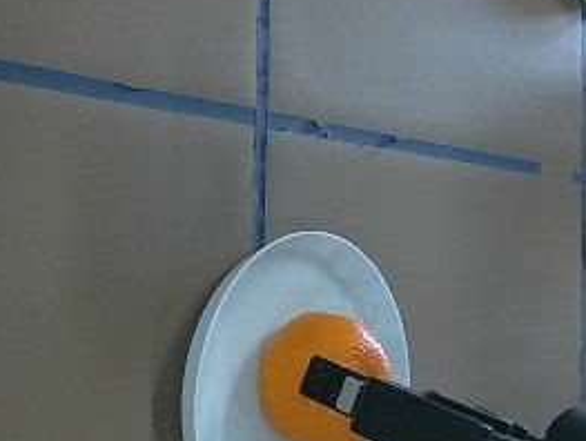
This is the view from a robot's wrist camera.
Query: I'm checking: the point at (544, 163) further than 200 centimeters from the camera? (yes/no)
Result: No
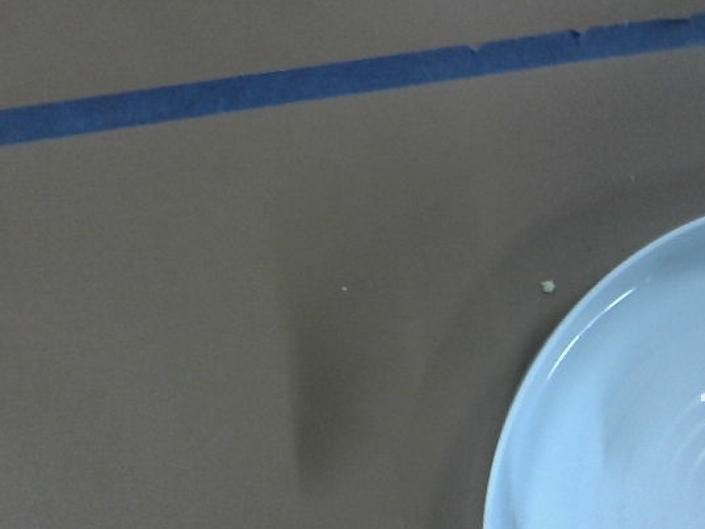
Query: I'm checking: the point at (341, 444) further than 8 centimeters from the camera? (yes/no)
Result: Yes
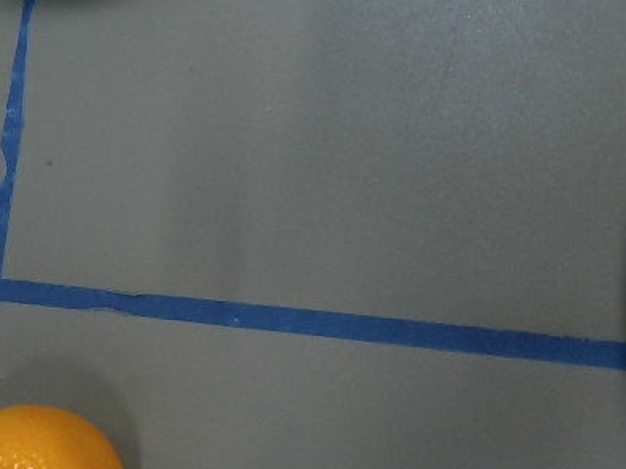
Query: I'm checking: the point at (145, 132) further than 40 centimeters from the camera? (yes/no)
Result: No
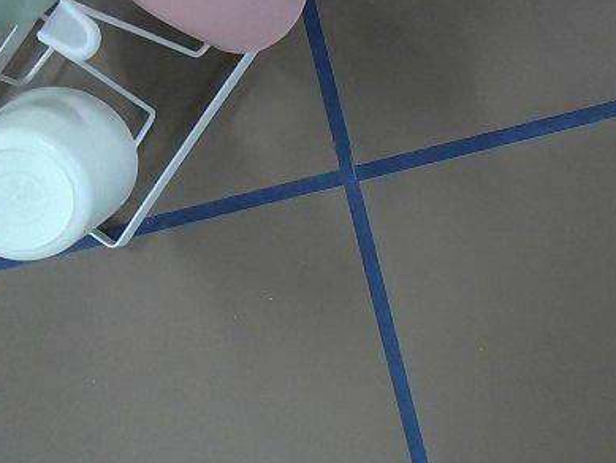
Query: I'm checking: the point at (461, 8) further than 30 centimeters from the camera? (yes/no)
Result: Yes
